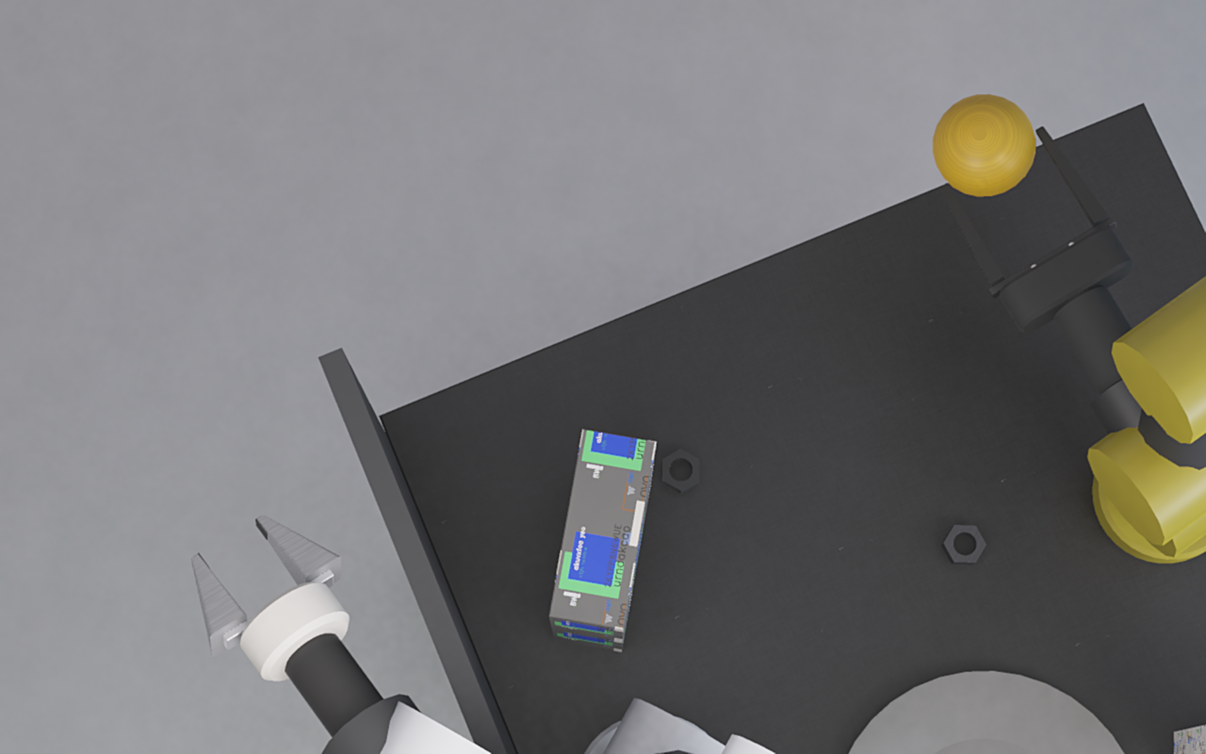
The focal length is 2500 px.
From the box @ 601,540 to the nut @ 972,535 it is 38 centimeters.
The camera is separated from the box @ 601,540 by 195 centimeters.
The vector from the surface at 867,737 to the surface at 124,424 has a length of 128 centimeters.
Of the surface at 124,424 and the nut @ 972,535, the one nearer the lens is the nut @ 972,535.
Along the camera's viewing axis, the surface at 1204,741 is 203 centimeters out.
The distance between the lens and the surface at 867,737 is 212 centimeters.
